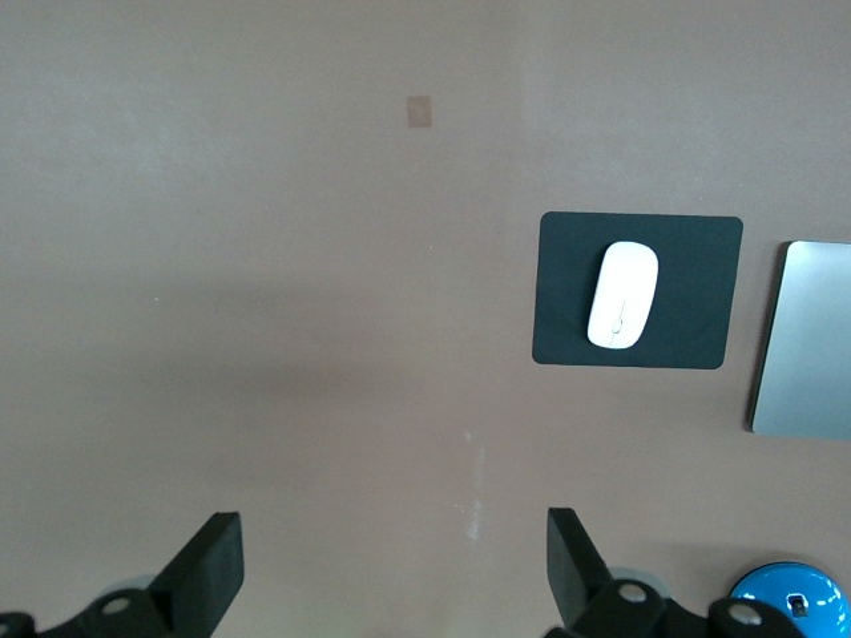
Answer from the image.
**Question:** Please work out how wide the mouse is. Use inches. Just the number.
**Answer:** 2.4

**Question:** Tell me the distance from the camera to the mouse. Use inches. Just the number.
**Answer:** 20.7

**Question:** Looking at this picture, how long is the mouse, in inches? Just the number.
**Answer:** 4.3

